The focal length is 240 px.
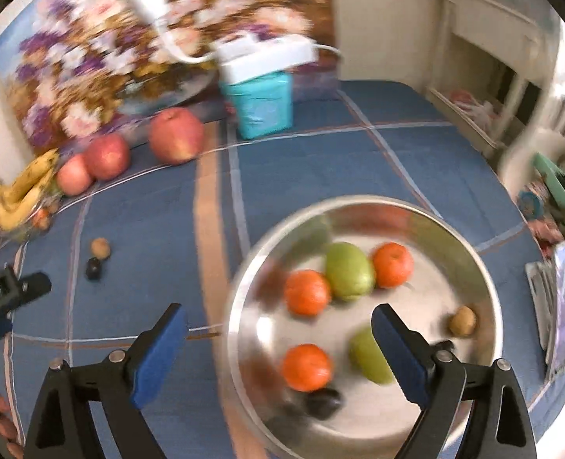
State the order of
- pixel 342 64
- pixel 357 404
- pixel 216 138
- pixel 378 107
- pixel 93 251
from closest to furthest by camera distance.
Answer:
pixel 357 404 < pixel 93 251 < pixel 216 138 < pixel 378 107 < pixel 342 64

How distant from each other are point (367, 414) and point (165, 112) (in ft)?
1.29

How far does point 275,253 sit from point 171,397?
0.16 m

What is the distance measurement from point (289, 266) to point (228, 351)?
0.289 feet

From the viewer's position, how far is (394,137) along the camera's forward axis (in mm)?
303

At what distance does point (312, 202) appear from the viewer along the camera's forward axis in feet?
0.79

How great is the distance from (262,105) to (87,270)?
0.29m

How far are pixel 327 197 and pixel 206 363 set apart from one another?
19.5 centimetres

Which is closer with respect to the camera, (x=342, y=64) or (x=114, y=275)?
(x=114, y=275)

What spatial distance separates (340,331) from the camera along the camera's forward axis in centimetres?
18.1

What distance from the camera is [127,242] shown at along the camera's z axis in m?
0.24

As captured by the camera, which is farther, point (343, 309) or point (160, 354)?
point (343, 309)

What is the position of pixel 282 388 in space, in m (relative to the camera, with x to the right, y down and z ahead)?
(0.000, 0.122, 0.156)

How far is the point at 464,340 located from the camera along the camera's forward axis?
0.504ft

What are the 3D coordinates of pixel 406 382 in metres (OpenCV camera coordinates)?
(0.046, 0.055, 0.066)

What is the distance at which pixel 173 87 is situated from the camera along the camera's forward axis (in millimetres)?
293

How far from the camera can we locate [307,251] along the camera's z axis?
0.689ft

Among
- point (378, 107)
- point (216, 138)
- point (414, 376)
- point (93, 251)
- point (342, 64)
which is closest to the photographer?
point (414, 376)

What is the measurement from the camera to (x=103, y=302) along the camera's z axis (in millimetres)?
202

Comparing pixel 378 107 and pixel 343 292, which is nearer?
pixel 343 292

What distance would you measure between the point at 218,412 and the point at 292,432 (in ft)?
0.21

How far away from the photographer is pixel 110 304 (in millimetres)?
200

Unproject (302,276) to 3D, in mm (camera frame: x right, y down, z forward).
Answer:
(15, 35, 178)
